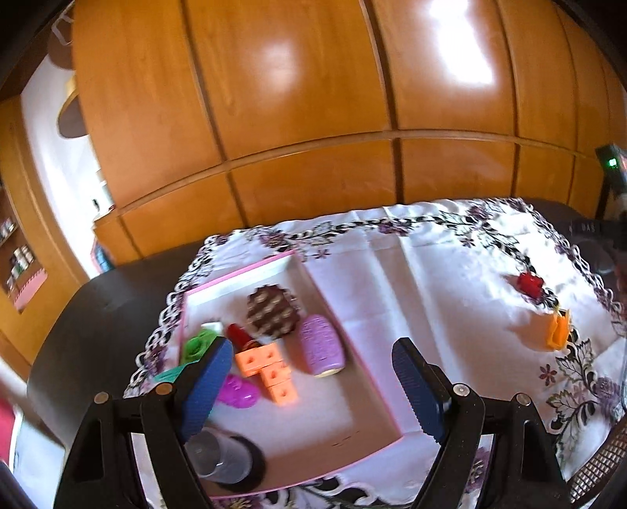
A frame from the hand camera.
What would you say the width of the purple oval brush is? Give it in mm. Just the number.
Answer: 40
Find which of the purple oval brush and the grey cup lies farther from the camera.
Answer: purple oval brush
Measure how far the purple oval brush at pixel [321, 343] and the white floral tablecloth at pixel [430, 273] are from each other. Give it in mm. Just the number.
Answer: 197
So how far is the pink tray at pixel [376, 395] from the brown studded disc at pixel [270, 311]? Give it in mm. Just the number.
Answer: 139
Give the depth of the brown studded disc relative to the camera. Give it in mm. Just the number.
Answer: 254
